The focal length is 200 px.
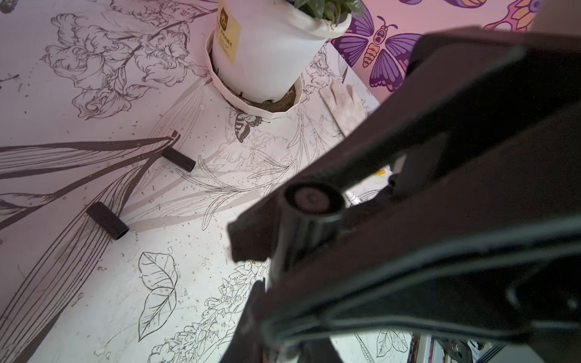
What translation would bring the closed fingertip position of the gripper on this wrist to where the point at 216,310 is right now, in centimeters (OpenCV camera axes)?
(-6.1, 7.4, 11.0)

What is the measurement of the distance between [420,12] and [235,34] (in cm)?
43.0

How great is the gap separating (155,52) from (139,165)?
0.510 ft

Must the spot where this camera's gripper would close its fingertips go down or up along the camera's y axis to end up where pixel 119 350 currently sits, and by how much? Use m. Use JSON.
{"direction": "down", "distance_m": 0.080}

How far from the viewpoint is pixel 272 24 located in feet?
0.689

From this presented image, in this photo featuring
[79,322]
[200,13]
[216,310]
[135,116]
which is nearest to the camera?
[79,322]

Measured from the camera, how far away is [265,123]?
31.8cm

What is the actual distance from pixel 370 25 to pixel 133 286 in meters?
0.636

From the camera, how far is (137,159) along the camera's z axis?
0.715 feet

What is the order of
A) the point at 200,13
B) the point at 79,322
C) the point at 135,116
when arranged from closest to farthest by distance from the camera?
the point at 79,322
the point at 135,116
the point at 200,13

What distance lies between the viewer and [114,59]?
0.243m

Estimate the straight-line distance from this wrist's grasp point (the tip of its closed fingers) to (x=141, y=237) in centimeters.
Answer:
16.6

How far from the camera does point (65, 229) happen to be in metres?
0.173

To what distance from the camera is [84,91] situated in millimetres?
216

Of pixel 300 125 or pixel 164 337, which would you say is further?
pixel 300 125

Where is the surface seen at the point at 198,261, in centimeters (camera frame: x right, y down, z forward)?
(-8.3, 8.2, 21.2)

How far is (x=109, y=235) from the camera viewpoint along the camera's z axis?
179 mm

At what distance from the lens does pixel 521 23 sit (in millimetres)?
361

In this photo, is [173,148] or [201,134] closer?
[173,148]

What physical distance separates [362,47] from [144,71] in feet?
1.656

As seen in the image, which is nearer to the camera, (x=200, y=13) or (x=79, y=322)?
(x=79, y=322)

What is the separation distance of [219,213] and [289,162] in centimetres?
12.9

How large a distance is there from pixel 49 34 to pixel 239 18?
206mm

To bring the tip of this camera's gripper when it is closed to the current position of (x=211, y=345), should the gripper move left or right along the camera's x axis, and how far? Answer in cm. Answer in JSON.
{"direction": "left", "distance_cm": 6.2}

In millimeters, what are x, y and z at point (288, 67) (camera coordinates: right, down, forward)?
(12, -133, 264)

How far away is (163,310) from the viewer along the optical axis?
18.5 centimetres

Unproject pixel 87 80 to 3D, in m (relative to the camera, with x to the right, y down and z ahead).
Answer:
(-0.208, -0.098, 0.221)
